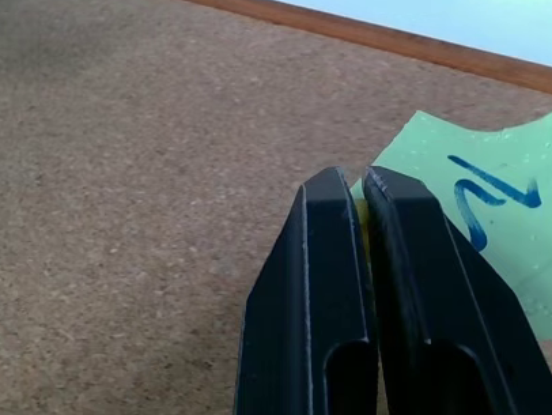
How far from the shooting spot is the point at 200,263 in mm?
166

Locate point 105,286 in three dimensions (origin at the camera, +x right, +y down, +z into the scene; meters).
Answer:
(-0.050, 0.023, 0.161)

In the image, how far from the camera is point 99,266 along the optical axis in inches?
6.52

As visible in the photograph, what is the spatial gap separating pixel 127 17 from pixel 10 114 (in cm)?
9.1

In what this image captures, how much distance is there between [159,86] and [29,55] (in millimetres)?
73

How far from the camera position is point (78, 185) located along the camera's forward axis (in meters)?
0.19

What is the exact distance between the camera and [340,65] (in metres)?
0.24

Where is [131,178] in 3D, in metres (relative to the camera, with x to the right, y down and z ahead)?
(-0.051, -0.010, 0.191)

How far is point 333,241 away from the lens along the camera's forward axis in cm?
7.3

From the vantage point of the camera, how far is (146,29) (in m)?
0.27

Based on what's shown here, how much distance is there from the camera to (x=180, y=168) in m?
0.19

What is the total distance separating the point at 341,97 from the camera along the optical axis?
223mm

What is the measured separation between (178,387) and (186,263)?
0.126 feet

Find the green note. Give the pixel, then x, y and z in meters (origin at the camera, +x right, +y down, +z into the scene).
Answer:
(511, 206), at (0.054, 0.000, 0.122)

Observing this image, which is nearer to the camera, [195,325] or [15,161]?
[195,325]

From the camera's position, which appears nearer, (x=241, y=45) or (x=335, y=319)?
(x=335, y=319)

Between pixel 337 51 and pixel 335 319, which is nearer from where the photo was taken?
pixel 335 319
